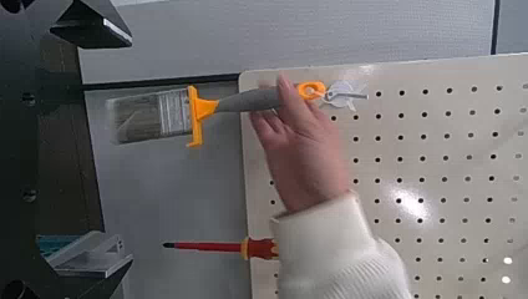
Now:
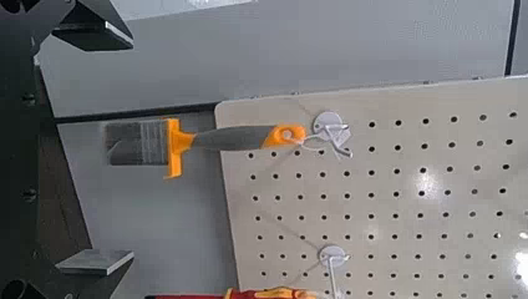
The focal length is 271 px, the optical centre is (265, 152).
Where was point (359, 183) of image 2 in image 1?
[366, 149]
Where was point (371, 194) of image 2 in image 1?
[378, 159]
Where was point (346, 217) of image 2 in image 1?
[355, 181]
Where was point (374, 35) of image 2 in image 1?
[380, 19]
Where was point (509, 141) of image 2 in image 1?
[497, 111]
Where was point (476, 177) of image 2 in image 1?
[470, 144]
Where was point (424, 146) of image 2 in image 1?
[424, 114]
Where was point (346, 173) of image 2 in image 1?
[355, 139]
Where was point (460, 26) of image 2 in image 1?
[452, 14]
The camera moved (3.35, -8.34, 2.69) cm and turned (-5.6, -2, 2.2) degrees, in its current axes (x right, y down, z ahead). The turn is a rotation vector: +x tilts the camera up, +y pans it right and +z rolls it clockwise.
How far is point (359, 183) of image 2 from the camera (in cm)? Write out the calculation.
Same point in image 1: (366, 149)
Lens distortion: small
With the camera's turn undone = (366, 149) rotated by (5.6, 2, -2.2) degrees = (377, 118)
Parallax in y = 118 - 183 = -65 px
Pixels from centre = 118 - 152 = -34 px
Depth = (focal length × move down - pixels from centre × move ahead) / parallax = (271 × (-8.34) - (-34) × 2.69) / (-65) = (-2260.14 - (-91.46)) / (-65) = -2168.68 / (-65) = 33.4 cm
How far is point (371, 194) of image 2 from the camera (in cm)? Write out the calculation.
Same point in image 1: (378, 159)
Lens distortion: small
With the camera's turn undone = (378, 159) rotated by (5.6, 2, -2.2) degrees = (389, 128)
Parallax in y = 128 - 194 = -66 px
Pixels from centre = 128 - 152 = -24 px
Depth = (focal length × move down - pixels from centre × move ahead) / parallax = (271 × (-8.34) - (-24) × 2.69) / (-66) = (-2260.14 - (-64.56)) / (-66) = -2195.58 / (-66) = 33.3 cm
